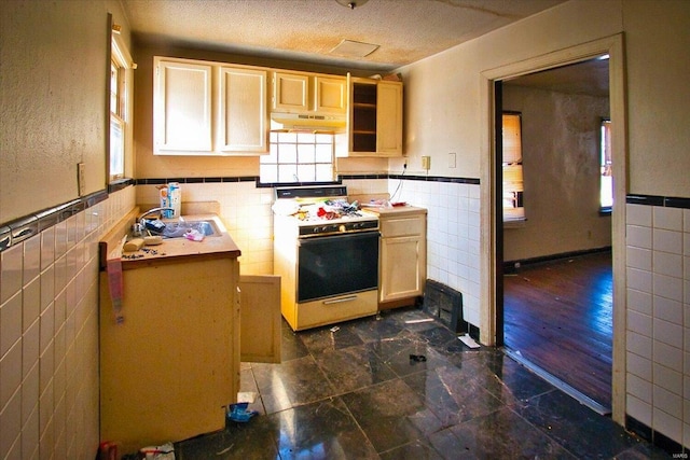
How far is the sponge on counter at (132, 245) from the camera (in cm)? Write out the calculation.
Endpoints: (122, 248), (144, 242)
Physical size ≈ 10.8 cm
Size in pixels = √((144 − 122)² + (248 − 242)²) = 23 px
Focal length ≈ 390 px
Distance = focal length × physical size ÷ size in pixels = 390 × 10.8 ÷ 23 = 183.1 cm
